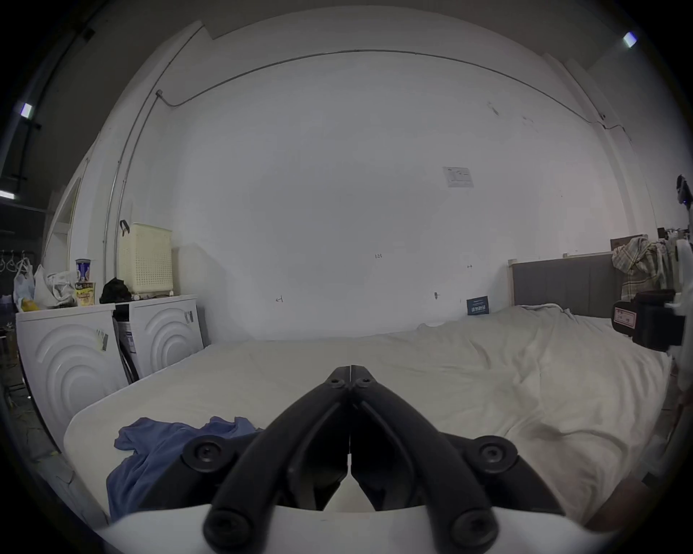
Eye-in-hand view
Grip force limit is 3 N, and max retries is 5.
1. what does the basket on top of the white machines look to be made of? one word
Plastic
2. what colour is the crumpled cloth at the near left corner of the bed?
It's blue.
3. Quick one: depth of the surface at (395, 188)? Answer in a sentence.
The distance between the lens and the surface at (395, 188) is 1.23 meters.
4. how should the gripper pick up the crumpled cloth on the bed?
Pinch a raised fold, lift slowly
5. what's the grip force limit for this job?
3 N
